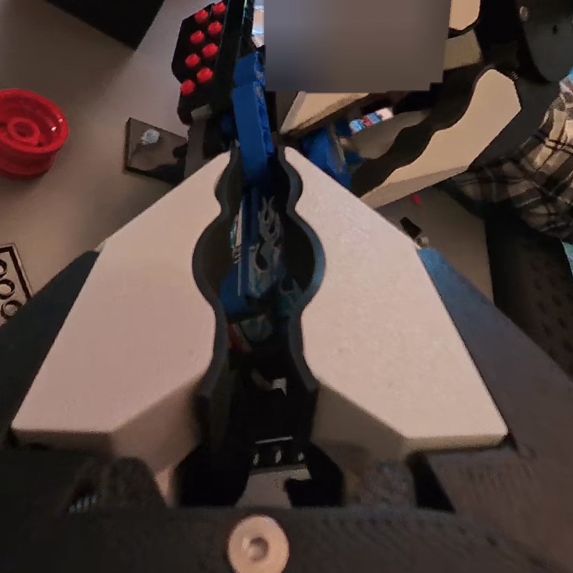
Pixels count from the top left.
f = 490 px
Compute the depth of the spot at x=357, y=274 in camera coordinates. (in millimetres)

91 millimetres

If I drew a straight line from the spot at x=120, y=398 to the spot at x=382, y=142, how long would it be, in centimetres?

16.1 centimetres

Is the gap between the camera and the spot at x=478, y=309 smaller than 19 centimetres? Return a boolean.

true

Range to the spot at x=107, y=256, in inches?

3.6 inches

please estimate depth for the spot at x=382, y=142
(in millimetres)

198 millimetres

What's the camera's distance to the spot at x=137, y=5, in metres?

0.237 metres

